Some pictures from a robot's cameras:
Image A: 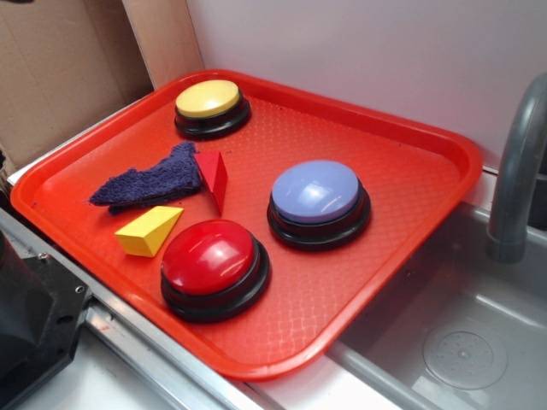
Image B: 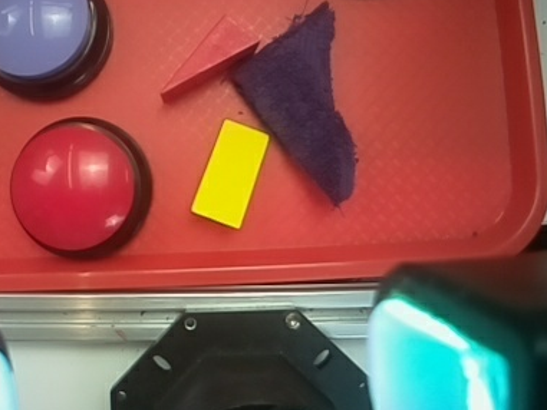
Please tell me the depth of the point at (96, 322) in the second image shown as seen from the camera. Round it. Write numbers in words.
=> twenty-eight centimetres
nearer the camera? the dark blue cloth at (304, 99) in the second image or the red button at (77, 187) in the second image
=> the red button
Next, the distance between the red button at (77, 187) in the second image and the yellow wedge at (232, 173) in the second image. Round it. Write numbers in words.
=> nine centimetres
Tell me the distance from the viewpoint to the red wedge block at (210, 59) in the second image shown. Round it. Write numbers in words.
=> twenty-seven centimetres
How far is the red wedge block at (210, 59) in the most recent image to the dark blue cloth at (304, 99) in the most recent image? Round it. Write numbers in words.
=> six centimetres
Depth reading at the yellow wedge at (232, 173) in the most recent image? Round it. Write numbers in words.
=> twenty-eight centimetres
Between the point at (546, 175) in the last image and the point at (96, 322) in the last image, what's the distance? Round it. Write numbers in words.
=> thirty centimetres
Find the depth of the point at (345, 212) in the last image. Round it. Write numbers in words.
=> thirty-one centimetres
